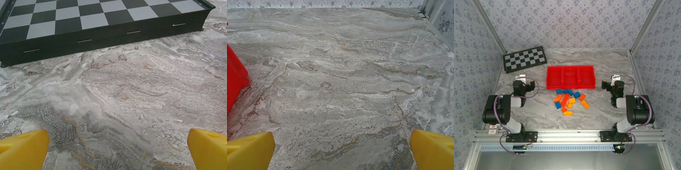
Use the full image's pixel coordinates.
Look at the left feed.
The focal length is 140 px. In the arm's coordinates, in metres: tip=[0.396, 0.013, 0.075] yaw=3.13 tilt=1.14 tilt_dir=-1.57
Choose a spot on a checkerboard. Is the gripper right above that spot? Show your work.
Checkerboard: pixel (88, 17)
Where the gripper would land: (118, 157)
Offset right in the image: about -0.046 m
Offset up in the image: about 0.193 m
Image right, in the arm's axes = (cos(yaw), sin(yaw)) = (cos(3.13), sin(3.13)) = (-1.000, 0.012)
Image up, in the arm's axes = (-sin(yaw), cos(yaw)) = (-0.012, -1.000)
Move = offset right * image right + offset up * image up = -0.046 * (-1.000, 0.012) + 0.193 * (-0.012, -1.000) = (0.044, -0.194) m
Goal = tip + move = (0.396, 0.013) + (0.044, -0.194) = (0.440, -0.181) m
Length of the move = sqrt(0.044^2 + (-0.194)^2) = 0.199 m
Lined up (within 0.02 m)? 0.199 >= 0.02, so no
